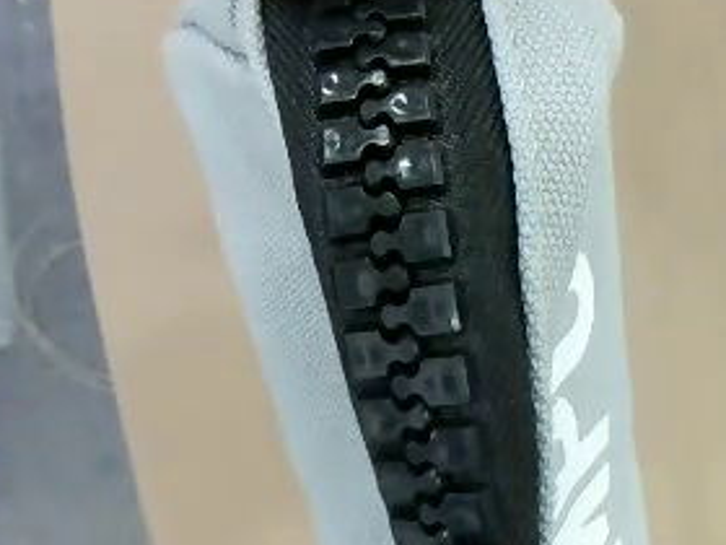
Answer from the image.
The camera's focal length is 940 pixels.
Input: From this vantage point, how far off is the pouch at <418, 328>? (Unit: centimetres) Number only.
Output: 10.3
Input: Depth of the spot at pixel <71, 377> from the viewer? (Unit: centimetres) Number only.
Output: 137.3
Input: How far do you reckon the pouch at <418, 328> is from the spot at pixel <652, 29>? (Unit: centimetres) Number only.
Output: 47.5
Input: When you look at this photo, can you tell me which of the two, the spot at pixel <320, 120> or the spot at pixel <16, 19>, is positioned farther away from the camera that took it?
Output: spot at pixel <16, 19>
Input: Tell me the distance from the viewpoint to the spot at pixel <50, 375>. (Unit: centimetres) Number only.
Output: 137.3
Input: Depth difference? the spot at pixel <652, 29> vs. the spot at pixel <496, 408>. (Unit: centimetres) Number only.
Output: 41.9
